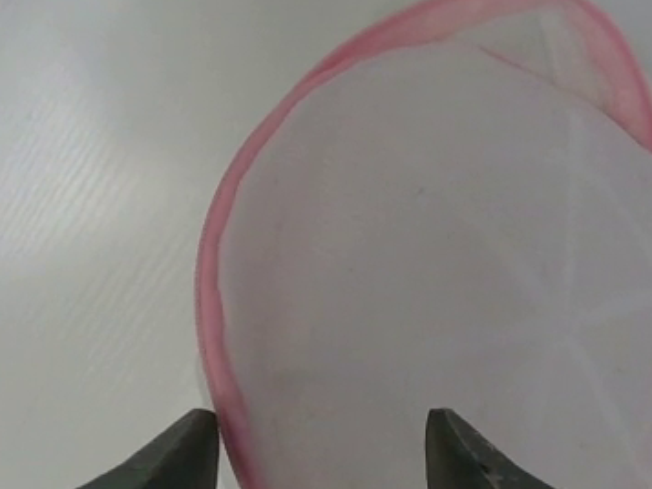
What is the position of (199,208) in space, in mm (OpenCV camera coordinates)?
(-46, -13, 267)

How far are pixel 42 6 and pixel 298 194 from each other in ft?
0.410

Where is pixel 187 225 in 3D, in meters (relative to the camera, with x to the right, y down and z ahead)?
(-0.051, -0.007, 0.268)

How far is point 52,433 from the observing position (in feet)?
0.908

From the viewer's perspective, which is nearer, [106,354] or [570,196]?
[570,196]

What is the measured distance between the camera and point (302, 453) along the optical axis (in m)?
0.216

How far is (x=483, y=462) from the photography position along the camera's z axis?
106 millimetres

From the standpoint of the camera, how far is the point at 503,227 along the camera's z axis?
0.778 ft

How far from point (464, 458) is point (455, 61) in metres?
0.170

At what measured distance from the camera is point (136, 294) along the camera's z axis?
0.889 ft

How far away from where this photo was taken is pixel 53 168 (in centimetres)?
27.7

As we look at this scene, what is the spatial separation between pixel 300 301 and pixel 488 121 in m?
0.087

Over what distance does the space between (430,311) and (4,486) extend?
18.7 centimetres

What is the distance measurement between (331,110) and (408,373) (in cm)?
9.3

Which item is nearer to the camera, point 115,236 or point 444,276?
point 444,276

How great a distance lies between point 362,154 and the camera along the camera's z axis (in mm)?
246

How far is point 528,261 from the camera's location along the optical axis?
0.771ft

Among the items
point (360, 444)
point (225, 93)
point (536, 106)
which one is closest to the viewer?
point (360, 444)

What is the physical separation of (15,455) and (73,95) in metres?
0.143

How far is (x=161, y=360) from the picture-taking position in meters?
0.269

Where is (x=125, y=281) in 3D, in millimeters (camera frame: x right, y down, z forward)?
(-76, 15, 272)

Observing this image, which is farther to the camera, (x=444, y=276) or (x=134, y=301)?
(x=134, y=301)

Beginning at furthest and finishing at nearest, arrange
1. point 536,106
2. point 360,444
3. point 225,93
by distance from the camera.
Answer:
1. point 225,93
2. point 536,106
3. point 360,444
